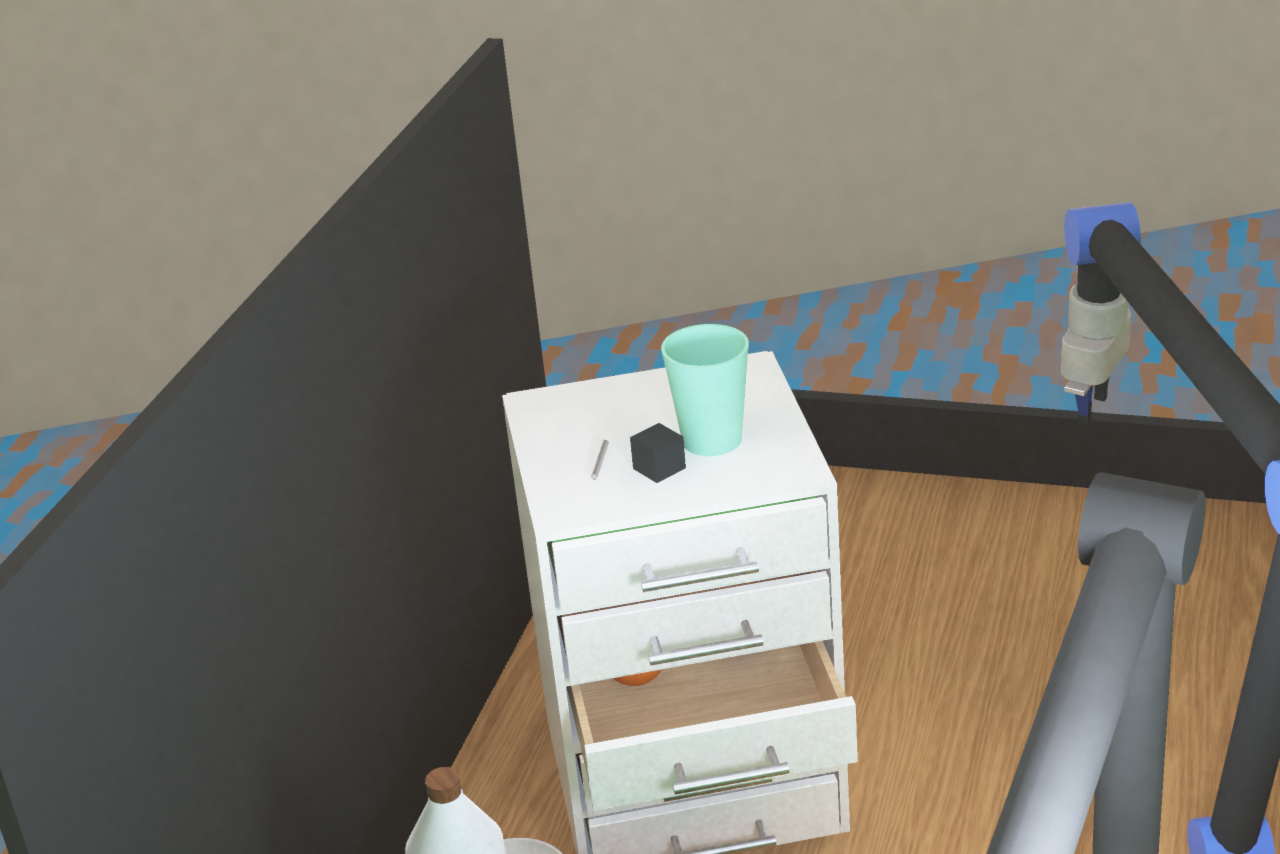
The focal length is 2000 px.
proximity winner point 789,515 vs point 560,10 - Point 789,515.
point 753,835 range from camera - 205 cm.
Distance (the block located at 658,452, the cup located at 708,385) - 8 cm.
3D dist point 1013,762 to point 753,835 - 31 cm.
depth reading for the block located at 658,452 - 187 cm.
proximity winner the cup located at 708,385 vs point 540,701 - The cup located at 708,385.
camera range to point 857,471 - 267 cm.
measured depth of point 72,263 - 456 cm.
